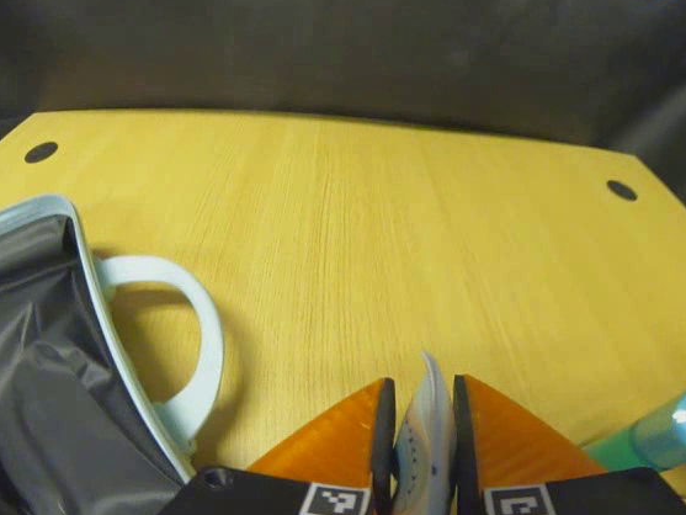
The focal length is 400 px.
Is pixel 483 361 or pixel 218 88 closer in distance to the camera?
pixel 483 361

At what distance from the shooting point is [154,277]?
0.25 metres

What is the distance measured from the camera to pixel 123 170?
1.304 ft

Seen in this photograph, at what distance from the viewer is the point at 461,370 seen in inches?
10.06

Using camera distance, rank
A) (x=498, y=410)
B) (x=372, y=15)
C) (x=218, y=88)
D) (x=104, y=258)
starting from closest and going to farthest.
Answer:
(x=498, y=410) → (x=104, y=258) → (x=372, y=15) → (x=218, y=88)

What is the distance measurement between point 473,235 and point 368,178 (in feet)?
0.44

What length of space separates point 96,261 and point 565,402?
34.7 cm

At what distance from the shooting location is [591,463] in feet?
0.24

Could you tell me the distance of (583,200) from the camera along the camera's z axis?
0.42 meters

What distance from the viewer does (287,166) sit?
419 millimetres

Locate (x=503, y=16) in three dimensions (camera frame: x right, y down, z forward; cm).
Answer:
(17.5, -32.5, 35.7)

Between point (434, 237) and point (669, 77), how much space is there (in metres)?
0.49

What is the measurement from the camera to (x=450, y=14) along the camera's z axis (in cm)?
36.3

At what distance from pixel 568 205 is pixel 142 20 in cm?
60.6

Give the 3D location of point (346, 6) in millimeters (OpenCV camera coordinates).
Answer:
(-13, -318, 364)

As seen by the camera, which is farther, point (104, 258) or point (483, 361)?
point (104, 258)

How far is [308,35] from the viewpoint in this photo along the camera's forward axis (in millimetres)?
398

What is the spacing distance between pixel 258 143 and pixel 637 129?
22.71 inches

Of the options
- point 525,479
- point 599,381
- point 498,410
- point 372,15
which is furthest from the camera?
point 372,15

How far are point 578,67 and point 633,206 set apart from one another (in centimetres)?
23.6

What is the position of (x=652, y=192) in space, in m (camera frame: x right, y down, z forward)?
(0.462, -0.104, 0.454)

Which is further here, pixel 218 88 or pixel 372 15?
pixel 218 88

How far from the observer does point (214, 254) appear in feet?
1.05
